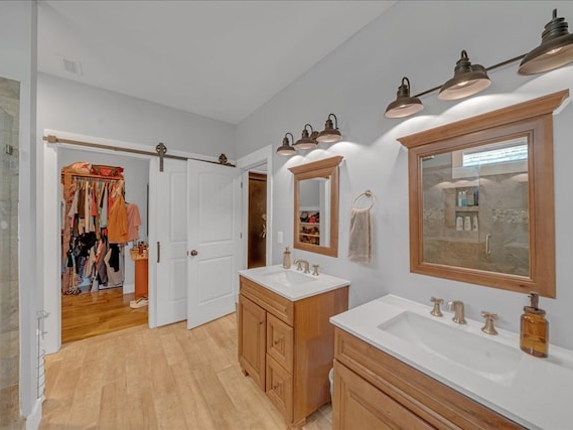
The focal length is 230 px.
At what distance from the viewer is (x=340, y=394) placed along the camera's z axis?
1124 mm

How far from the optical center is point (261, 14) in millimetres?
1568

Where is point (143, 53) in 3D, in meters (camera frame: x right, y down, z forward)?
(-1.20, -1.35, 1.96)

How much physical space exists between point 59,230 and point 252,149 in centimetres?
215

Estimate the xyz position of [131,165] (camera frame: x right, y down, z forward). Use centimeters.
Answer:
(-270, -86, 406)

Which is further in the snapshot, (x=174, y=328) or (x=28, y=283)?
(x=174, y=328)

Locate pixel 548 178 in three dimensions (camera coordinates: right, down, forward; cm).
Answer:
(106, -15, 94)

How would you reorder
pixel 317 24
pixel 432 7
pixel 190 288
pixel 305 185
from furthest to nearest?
pixel 190 288 → pixel 305 185 → pixel 317 24 → pixel 432 7

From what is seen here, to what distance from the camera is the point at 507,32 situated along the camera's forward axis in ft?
3.46

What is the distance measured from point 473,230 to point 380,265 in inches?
22.0

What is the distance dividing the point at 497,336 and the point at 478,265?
0.31m

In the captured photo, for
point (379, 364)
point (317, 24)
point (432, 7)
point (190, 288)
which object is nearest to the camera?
point (379, 364)

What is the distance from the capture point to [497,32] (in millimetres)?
1078

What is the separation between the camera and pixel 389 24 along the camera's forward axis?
1511 millimetres

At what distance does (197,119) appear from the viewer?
3071mm

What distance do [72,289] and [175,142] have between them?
3066 millimetres

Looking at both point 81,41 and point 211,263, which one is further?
point 211,263

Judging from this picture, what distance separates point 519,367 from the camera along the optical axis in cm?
83

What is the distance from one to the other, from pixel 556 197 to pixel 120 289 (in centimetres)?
523

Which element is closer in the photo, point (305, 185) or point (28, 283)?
point (28, 283)

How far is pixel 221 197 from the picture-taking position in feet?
10.0

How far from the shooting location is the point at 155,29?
1694 mm

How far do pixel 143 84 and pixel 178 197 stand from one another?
125cm
